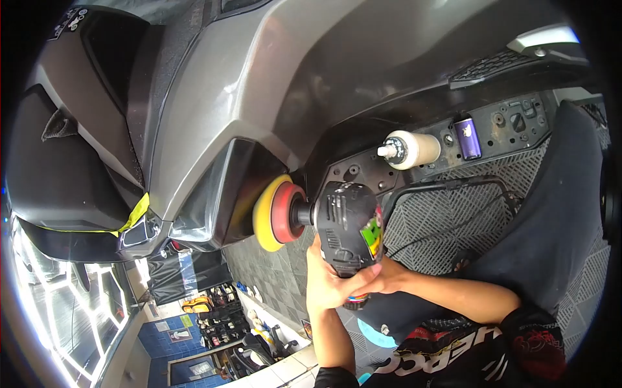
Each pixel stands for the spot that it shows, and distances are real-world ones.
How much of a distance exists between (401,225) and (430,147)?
0.499m

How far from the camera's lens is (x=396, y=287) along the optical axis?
264 mm

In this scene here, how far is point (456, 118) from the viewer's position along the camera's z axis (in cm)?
29.1

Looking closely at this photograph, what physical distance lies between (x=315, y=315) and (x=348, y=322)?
993 mm

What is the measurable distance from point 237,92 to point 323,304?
27.2 cm

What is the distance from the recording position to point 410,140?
26.7 cm

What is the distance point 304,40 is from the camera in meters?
0.116

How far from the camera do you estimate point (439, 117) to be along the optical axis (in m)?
0.302

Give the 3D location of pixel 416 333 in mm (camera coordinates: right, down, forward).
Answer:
(199, 265, 271)

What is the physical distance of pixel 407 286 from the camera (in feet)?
0.866

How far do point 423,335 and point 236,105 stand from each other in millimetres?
450

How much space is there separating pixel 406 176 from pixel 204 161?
38.9 cm

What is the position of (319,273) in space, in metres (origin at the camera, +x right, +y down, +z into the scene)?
(0.010, 0.107, 0.254)

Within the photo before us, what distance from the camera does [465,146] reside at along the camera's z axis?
11.66 inches

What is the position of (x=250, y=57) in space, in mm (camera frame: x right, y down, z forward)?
(-43, -95, 109)

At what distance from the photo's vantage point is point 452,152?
0.326 meters

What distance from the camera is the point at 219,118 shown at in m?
0.131
